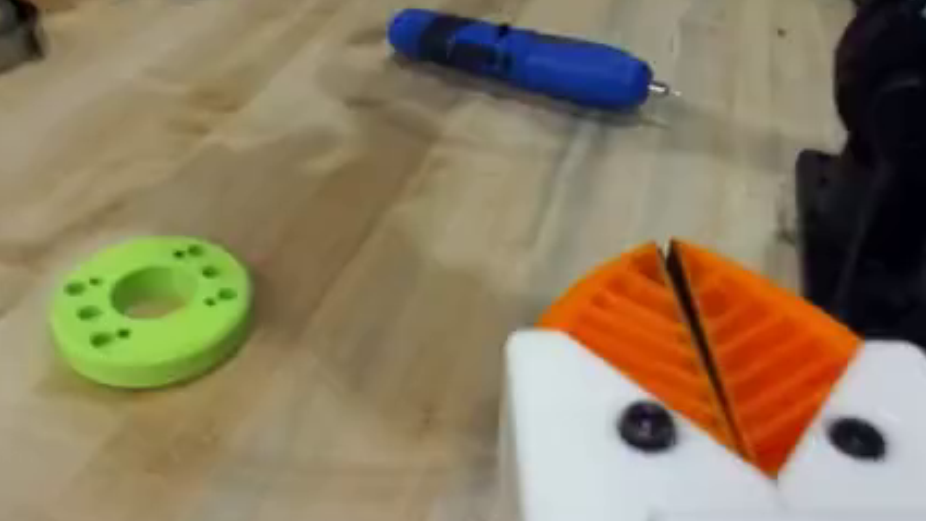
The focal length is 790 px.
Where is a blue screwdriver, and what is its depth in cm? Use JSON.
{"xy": [585, 73], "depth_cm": 57.4}
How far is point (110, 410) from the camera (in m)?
0.340
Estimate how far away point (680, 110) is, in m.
0.614
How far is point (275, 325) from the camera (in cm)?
38.9
